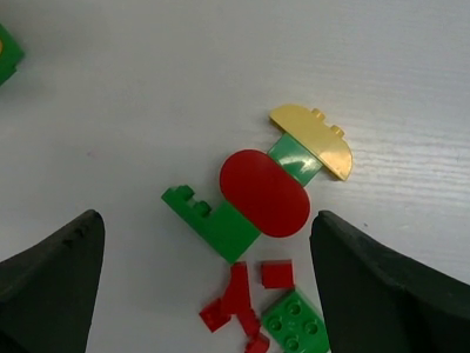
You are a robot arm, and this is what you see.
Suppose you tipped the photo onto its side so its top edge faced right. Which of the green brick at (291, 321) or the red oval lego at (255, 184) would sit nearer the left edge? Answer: the green brick
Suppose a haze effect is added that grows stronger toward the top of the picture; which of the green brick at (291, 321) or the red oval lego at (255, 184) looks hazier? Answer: the red oval lego
